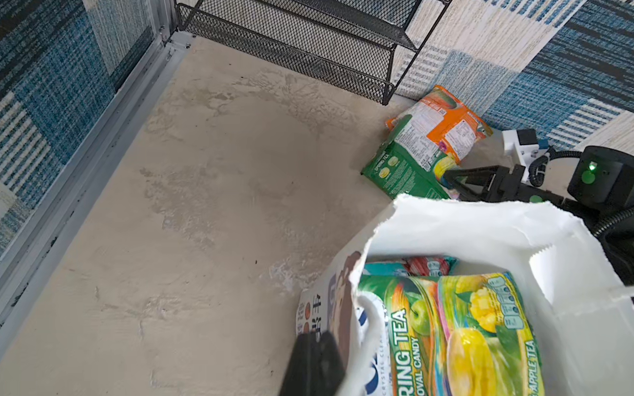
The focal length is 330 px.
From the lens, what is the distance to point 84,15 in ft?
1.335

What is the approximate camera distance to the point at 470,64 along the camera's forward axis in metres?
0.568

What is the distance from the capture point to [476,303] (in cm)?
27.0

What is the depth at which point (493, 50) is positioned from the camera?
1.765 ft

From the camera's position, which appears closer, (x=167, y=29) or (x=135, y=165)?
(x=135, y=165)

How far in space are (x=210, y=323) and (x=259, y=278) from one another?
0.231 feet

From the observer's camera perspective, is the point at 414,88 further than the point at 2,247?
Yes

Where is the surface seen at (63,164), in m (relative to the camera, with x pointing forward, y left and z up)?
(0.467, 0.366, 0.046)

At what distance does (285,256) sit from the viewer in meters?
0.439

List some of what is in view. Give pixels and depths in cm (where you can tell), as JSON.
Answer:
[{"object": "green packet", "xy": [402, 177], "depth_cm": 50.5}, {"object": "yellow-green packet", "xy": [452, 368], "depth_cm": 25.3}, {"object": "paper bag", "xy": [600, 337]}]

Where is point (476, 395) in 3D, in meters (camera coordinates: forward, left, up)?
(0.246, -0.113, -0.129)

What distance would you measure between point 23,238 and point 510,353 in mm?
538

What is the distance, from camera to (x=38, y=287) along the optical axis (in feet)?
1.200

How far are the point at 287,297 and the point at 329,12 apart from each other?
0.387 m

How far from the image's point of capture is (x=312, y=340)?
0.298ft

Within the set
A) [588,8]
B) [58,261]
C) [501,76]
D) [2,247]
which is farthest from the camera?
[501,76]

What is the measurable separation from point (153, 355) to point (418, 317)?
27.9cm

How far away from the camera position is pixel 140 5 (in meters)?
0.521
